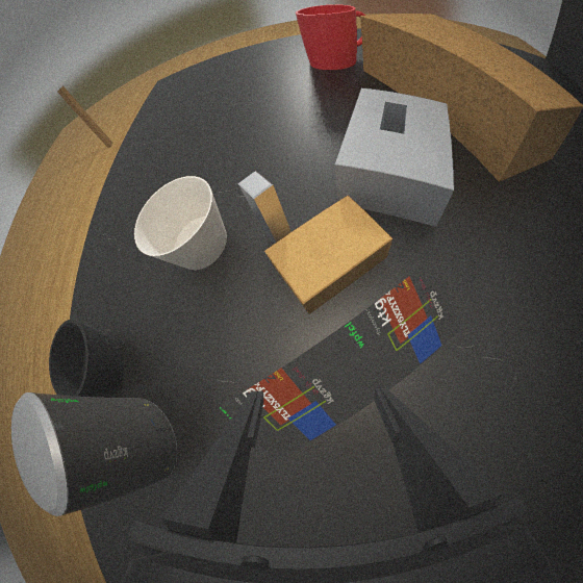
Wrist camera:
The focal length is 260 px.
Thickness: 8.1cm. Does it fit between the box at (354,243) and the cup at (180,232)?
no
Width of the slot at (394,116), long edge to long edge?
roughly 2.0cm
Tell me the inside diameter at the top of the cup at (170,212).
roughly 6.9cm
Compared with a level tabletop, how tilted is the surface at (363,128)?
roughly 0°
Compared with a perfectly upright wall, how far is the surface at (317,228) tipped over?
roughly 90°
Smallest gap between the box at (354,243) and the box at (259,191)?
roughly 0.9cm
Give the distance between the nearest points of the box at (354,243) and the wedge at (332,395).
roughly 2.6cm
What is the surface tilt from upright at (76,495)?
roughly 0°
